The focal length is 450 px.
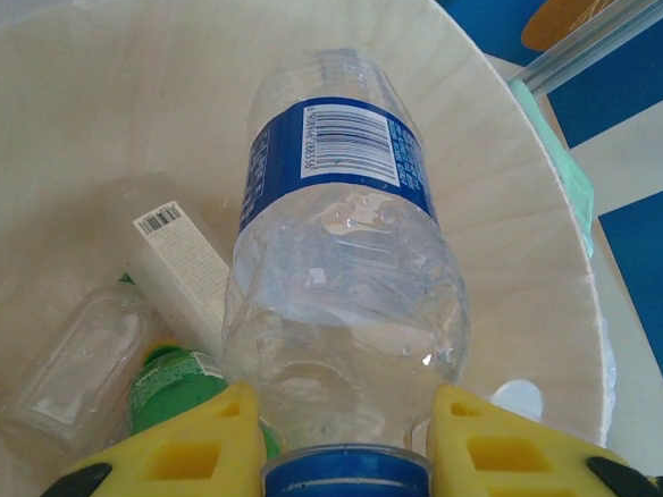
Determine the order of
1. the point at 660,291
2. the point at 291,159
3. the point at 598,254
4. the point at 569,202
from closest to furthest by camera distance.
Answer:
the point at 291,159 → the point at 569,202 → the point at 660,291 → the point at 598,254

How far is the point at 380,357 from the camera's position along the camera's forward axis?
8.5 centimetres

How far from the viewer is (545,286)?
0.218 m

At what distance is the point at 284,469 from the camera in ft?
0.237

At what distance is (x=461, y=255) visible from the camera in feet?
0.858

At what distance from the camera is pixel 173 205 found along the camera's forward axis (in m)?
0.306

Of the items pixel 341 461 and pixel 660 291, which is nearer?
pixel 341 461

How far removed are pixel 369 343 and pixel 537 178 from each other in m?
0.179

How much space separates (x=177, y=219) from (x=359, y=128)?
0.703 ft

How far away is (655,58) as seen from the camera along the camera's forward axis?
572mm

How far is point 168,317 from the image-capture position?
0.981 feet

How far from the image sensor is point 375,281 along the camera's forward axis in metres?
0.094

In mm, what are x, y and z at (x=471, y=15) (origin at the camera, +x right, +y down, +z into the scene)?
(171, -285, 538)

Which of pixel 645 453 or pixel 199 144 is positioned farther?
pixel 645 453

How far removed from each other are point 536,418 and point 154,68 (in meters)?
0.243

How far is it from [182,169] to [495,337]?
0.227 m

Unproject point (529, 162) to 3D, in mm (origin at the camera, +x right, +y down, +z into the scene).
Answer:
(102, -44, 227)

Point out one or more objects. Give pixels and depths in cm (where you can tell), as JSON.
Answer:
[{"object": "green bottle", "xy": [175, 379]}, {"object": "clear blue-labelled bottle", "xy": [340, 260]}, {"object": "crushed clear bottle", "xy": [73, 356]}, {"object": "white barcoded carton", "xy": [181, 271], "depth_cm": 28.8}]
